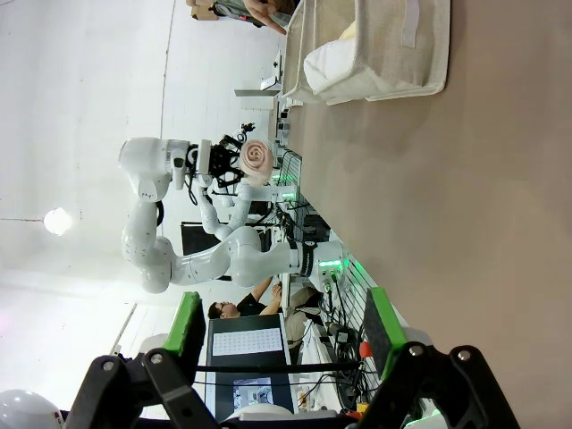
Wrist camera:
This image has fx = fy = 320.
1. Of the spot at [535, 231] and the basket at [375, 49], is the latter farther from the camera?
yes
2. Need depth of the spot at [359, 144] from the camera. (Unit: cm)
The depth is 66.1 cm.
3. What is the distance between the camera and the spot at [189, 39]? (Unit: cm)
Maybe 435.4 cm.
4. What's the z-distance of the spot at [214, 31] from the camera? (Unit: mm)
4426 mm.
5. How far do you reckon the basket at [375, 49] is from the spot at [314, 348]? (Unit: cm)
roughly 135.4 cm
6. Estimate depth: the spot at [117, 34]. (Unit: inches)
Estimated at 155.6 in.
